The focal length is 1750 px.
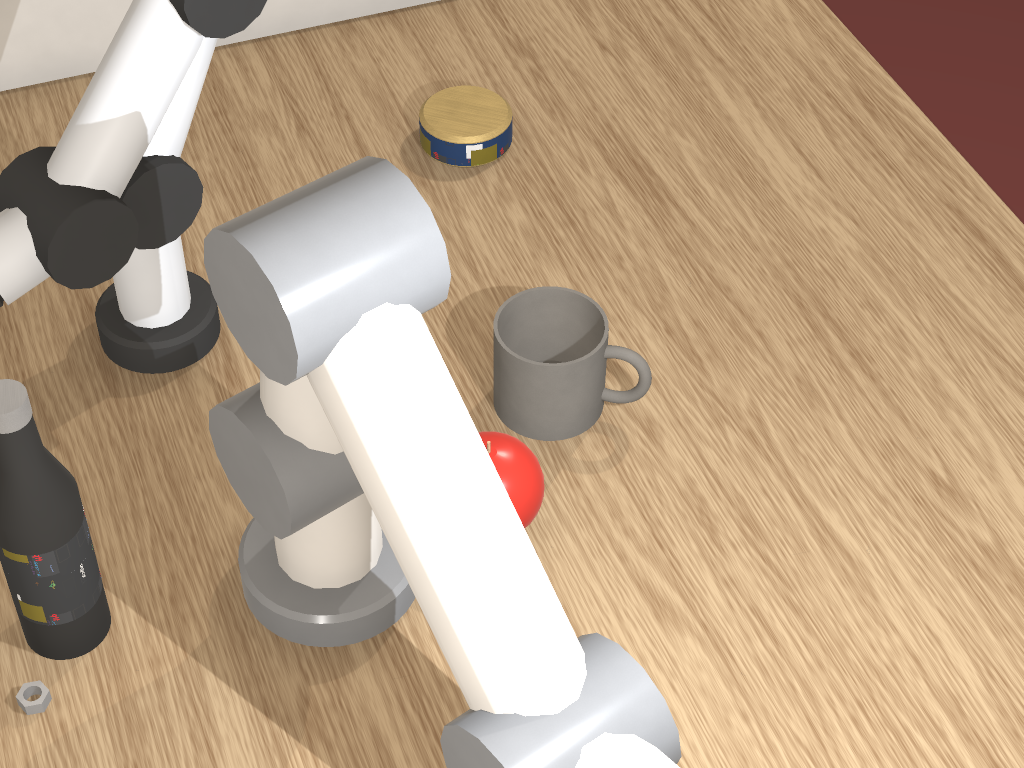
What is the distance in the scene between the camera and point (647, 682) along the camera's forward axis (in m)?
1.02

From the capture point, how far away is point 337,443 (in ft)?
3.59

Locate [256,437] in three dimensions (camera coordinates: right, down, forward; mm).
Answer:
(-159, 33, 1085)

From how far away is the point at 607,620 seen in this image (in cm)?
123.2

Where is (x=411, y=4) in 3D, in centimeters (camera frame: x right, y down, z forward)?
(-10.1, -38.3, 176.3)

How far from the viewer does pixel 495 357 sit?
133.1 centimetres

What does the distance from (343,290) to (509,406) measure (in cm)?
39.5

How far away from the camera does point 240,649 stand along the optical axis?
1.21 m

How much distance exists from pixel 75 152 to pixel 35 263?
84mm

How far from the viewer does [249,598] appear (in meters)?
1.22

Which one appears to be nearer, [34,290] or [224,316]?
[224,316]

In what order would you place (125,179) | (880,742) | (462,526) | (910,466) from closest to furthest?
(462,526), (880,742), (125,179), (910,466)

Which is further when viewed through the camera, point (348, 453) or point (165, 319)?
point (165, 319)

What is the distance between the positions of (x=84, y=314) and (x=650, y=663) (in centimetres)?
56.8

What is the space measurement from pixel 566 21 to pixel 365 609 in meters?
0.77

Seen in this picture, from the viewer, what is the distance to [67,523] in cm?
112.1

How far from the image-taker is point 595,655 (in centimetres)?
103.5
